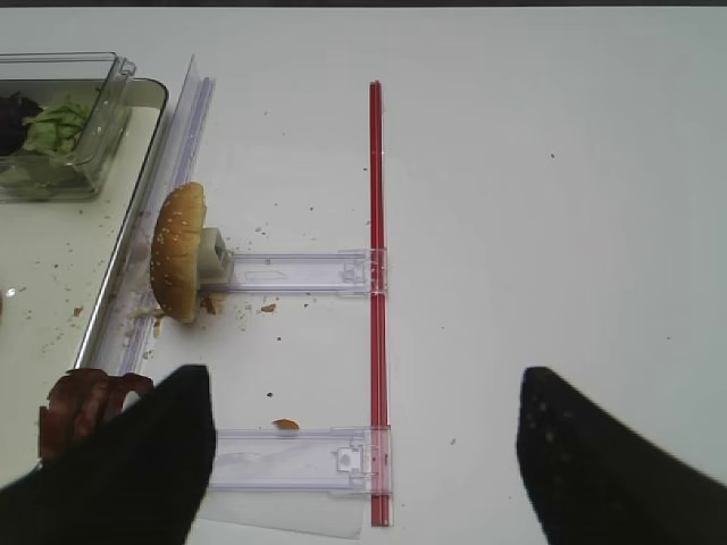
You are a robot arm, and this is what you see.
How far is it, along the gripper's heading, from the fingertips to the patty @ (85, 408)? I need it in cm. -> 14.0 cm in the pointing direction.
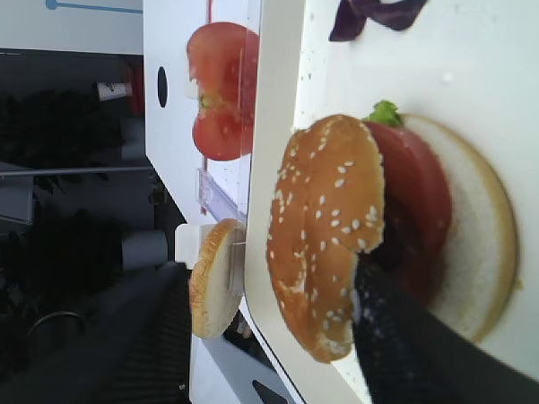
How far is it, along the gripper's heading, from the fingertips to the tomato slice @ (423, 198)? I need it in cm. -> 4.1 cm in the pointing direction.
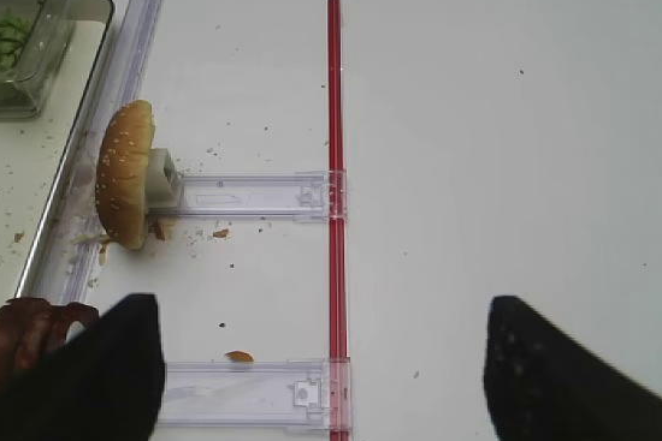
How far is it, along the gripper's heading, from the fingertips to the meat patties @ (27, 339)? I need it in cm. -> 14.0 cm in the pointing direction.
